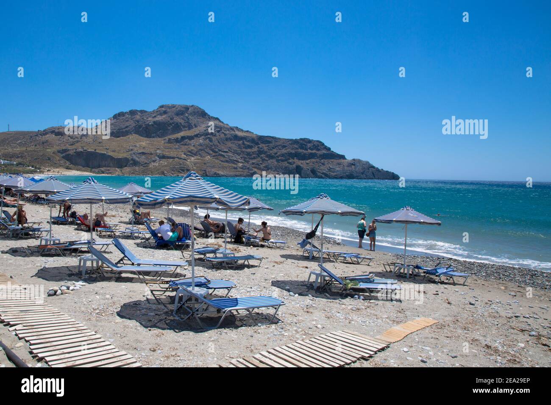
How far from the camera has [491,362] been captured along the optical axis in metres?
5.17

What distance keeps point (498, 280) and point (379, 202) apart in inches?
1959

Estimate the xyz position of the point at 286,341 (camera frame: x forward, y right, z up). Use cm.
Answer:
(538, 16, -200)

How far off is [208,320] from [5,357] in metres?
2.80

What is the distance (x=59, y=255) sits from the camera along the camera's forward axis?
10297 millimetres

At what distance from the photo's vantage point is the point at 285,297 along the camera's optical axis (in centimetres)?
788

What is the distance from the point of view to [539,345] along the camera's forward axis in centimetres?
611

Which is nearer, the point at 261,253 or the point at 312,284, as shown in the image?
the point at 312,284

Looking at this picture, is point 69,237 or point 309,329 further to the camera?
point 69,237

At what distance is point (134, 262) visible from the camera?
29.0 ft

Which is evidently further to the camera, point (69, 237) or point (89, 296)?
point (69, 237)

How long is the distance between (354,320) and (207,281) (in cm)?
274

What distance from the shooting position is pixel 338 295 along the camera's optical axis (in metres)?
8.40

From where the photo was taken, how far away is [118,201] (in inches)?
365

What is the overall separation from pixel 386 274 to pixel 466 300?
2.78 metres

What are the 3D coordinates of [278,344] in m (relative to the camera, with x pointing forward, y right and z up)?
(5.25, 0.04, -1.99)

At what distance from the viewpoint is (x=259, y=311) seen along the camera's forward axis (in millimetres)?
6805

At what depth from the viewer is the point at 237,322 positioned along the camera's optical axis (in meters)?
6.15

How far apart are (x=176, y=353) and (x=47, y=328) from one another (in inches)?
71.8

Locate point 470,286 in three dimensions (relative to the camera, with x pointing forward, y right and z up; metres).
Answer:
(10.75, 5.60, -2.42)

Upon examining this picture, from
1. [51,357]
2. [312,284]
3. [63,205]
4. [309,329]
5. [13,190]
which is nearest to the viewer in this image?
[51,357]

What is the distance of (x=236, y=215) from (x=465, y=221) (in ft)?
68.2

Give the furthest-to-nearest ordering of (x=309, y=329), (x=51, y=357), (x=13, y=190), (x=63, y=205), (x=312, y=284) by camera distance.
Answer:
(x=63, y=205)
(x=13, y=190)
(x=312, y=284)
(x=309, y=329)
(x=51, y=357)
